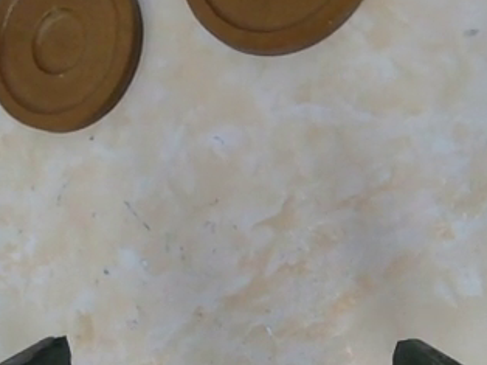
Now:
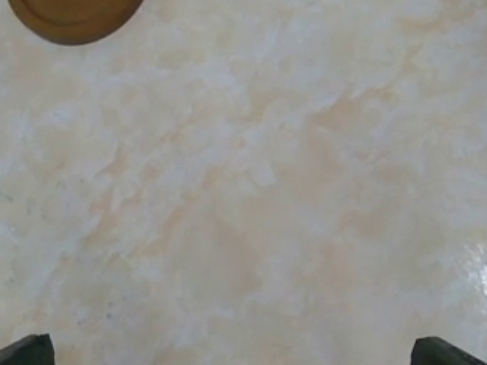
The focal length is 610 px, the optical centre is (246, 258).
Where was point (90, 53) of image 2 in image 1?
[271, 70]
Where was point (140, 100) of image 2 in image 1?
[325, 145]
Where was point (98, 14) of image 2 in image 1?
[292, 24]
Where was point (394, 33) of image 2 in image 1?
out of view
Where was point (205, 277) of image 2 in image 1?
out of view
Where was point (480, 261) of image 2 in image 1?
out of view
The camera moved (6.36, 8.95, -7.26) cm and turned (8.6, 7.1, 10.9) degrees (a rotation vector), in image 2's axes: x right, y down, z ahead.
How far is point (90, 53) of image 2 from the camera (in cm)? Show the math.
In image 1: (271, 70)
Lens distortion: small
With the camera's turn undone = (271, 70) rotated by (-8.6, -7.1, -10.9) degrees = (169, 171)
Parallax in y = 171 − 53 = 118 px
Pixels from centre = 171 − 258 = -87 px
Depth = (focal length × move down − pixels from centre × move ahead) ÷ parallax = (610 × 8.95 − (-87) × (-7.26)) ÷ 118 = (5459.5 − 631.62) ÷ 118 = 4827.88 ÷ 118 = 40.9 cm
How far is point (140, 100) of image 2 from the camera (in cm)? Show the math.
In image 1: (325, 145)
Lens distortion: small
With the camera's turn undone = (325, 145) rotated by (-8.6, -7.1, -10.9) degrees = (235, 232)
Parallax in y = 232 − 100 = 132 px
Pixels from centre = 232 − 258 = -26 px
Depth = (focal length × move down − pixels from centre × move ahead) ÷ parallax = (610 × 8.95 − (-26) × (-7.26)) ÷ 132 = (5459.5 − 188.76) ÷ 132 = 5270.74 ÷ 132 = 39.9 cm
